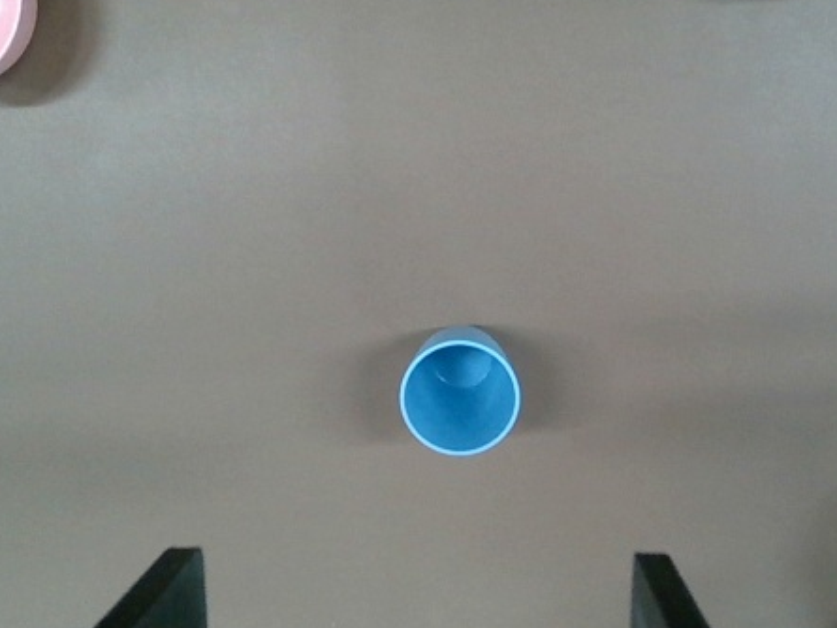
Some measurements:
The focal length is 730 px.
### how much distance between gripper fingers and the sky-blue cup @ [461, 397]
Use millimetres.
404 millimetres

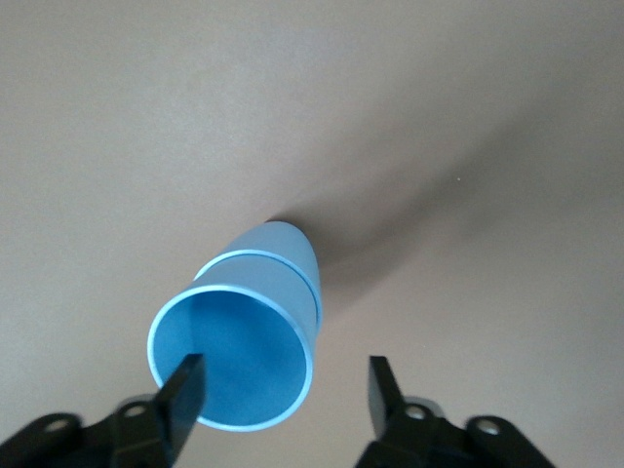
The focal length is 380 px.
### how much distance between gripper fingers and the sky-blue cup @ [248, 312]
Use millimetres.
103 millimetres

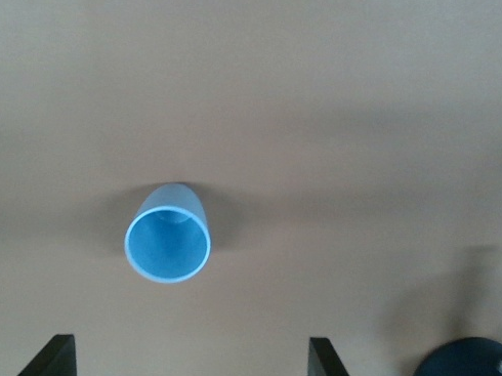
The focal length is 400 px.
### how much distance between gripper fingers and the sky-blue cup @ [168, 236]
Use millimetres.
290 millimetres

